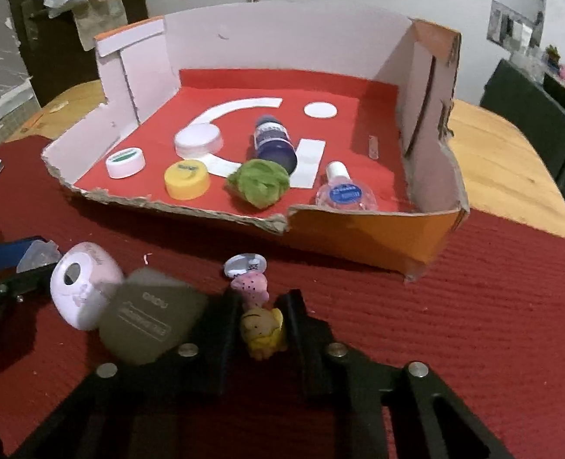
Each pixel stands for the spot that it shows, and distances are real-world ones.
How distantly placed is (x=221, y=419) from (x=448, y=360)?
11.2 cm

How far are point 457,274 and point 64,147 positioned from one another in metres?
0.304

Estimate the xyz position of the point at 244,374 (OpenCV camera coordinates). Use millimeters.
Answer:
(-16, 65, 106)

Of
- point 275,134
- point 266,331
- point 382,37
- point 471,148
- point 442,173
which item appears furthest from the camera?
point 471,148

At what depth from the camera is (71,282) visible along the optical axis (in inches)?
4.16

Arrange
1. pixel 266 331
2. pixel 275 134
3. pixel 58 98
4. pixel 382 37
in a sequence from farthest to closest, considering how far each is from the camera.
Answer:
pixel 58 98 → pixel 382 37 → pixel 275 134 → pixel 266 331

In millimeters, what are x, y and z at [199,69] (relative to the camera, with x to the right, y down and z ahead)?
(-95, -191, 268)

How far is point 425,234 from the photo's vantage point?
0.328 feet

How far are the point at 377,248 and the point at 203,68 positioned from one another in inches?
11.28

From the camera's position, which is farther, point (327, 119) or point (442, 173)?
point (327, 119)

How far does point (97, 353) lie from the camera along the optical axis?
0.105m

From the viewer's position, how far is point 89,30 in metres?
0.740

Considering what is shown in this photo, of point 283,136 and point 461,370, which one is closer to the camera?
point 461,370

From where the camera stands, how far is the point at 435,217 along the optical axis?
0.299 feet

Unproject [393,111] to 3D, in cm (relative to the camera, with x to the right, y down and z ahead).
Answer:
(11.7, -12.1, 24.4)

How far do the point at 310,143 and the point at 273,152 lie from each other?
0.060 m

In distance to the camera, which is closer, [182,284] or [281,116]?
[182,284]

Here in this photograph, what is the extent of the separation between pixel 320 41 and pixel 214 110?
132 millimetres

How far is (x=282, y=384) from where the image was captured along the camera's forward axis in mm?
104

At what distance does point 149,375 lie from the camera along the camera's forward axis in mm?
62

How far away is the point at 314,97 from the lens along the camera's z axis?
10.25 inches

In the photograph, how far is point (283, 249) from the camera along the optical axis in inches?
5.84

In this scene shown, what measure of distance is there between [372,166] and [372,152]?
0.77 inches
